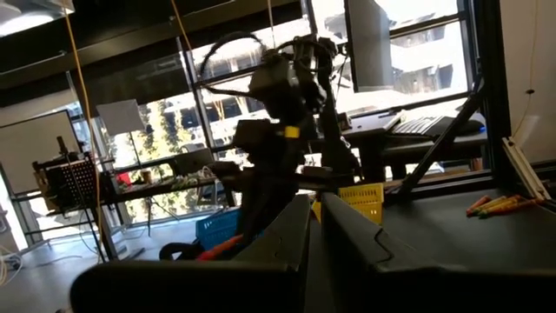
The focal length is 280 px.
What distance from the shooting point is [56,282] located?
274.3 cm

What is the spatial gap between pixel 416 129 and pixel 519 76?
2.25m

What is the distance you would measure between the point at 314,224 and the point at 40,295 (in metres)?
3.18

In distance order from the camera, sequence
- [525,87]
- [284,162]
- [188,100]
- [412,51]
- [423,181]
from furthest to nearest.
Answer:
[188,100] > [412,51] > [525,87] > [423,181] > [284,162]

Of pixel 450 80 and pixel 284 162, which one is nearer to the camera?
pixel 284 162

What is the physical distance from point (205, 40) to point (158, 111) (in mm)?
1007

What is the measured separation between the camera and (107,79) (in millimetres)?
3328

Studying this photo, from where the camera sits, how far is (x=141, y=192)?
2129 mm

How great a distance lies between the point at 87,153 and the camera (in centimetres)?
207.1

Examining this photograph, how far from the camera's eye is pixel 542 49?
2.42 meters

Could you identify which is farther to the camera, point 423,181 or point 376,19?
point 376,19

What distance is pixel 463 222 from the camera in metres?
0.52

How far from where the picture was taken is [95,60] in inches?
125.56

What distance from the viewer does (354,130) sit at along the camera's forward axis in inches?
41.82

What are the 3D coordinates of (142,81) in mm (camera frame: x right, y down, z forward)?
(-1638, -920, 3301)

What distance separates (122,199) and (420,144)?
211.1cm

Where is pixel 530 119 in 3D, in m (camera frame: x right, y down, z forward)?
(2.283, -0.362, 2.541)

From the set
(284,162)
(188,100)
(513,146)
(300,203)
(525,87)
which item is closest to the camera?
(300,203)

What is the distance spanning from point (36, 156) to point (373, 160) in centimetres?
391.6

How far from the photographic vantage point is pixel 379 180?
1026mm

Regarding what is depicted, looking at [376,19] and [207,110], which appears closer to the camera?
[376,19]

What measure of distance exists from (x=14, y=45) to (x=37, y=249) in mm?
2434

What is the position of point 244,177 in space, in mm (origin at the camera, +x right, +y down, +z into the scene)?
(-49, 25, 385)
